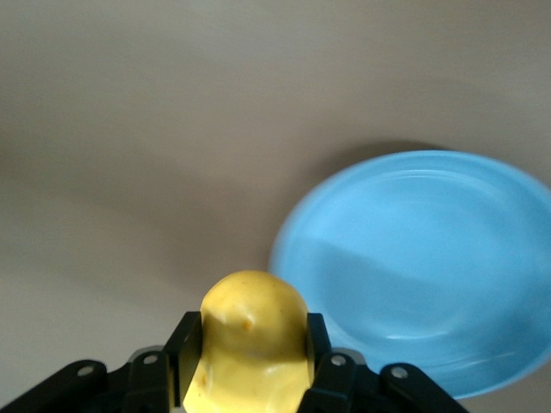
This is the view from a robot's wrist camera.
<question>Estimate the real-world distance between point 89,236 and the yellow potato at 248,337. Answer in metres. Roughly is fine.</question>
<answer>0.23</answer>
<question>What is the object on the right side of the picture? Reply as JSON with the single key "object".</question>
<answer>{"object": "plate"}</answer>
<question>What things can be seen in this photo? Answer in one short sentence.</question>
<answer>There is a blue plate, a rounded yellow object that looks like a potato, and the black fingers of a gripper.</answer>
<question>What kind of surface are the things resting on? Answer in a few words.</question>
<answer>A plain beige-grey surface</answer>
